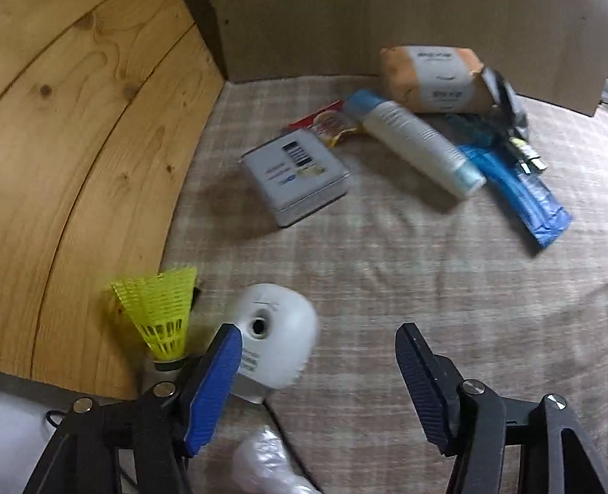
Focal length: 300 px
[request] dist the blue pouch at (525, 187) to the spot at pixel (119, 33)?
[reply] The distance is about 355 mm.
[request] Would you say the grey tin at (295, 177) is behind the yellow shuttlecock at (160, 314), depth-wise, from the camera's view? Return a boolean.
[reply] true
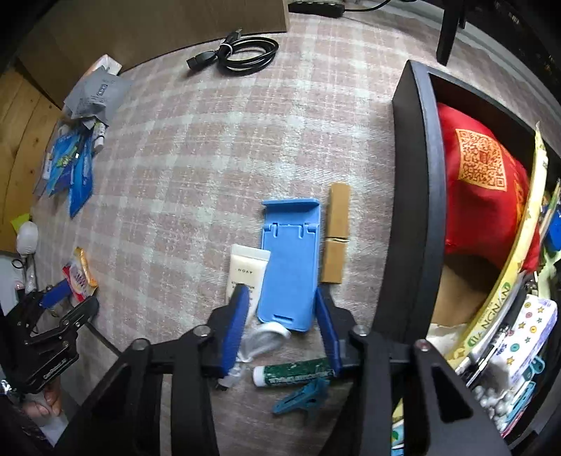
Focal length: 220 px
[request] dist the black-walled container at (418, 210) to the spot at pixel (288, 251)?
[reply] The distance is about 75 mm.
